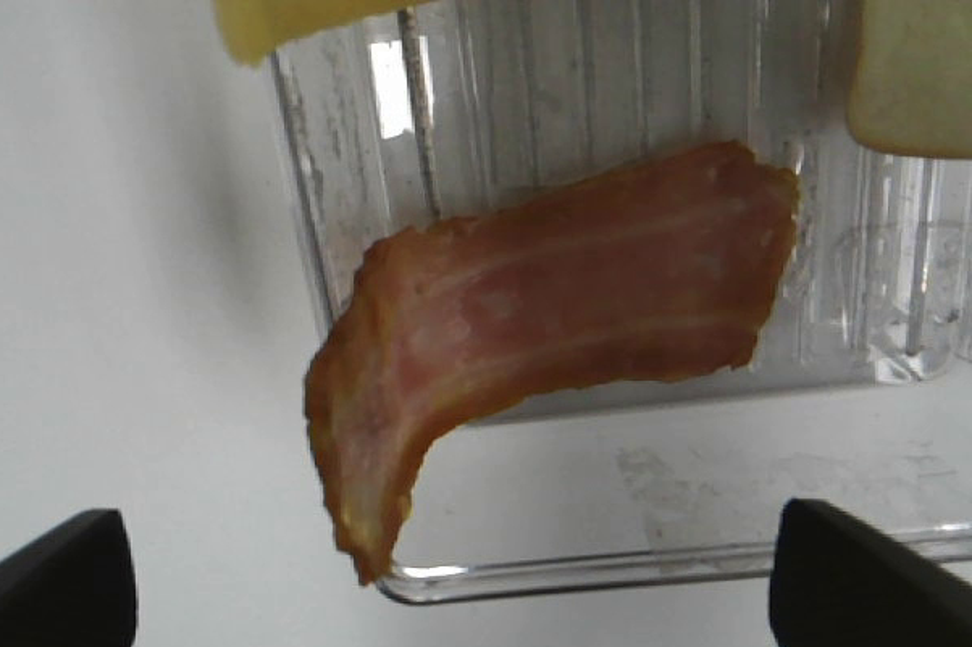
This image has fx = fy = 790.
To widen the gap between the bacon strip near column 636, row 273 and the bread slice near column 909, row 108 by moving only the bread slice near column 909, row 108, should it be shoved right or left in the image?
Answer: right
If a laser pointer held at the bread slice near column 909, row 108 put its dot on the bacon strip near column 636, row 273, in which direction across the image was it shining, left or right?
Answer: left
